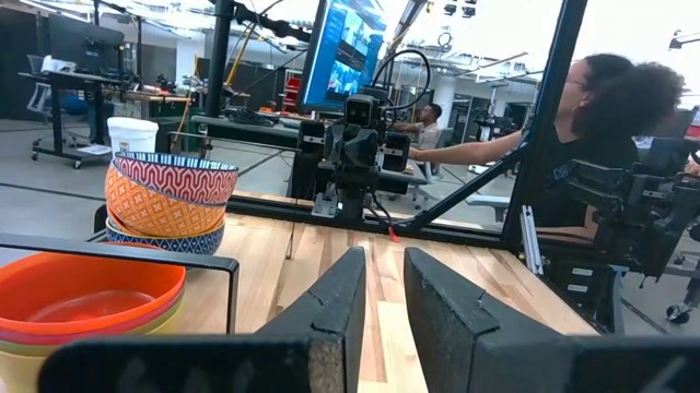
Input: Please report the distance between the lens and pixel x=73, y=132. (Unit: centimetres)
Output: Estimated at 416.7 cm.
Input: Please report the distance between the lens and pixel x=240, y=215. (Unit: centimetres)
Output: Estimated at 74.3 cm.
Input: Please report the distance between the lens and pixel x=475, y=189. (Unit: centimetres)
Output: Estimated at 75.1 cm.
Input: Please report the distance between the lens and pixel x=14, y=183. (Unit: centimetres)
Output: Estimated at 302.0 cm.
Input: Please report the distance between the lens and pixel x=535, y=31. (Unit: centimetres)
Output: Estimated at 444.4 cm.
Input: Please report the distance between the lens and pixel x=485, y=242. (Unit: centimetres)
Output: Estimated at 78.3 cm.
